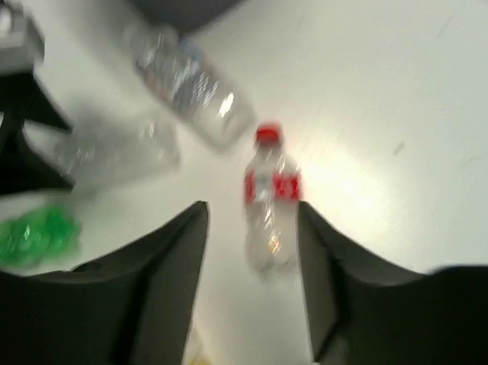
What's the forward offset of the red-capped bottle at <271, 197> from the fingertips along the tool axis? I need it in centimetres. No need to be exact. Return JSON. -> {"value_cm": 11}
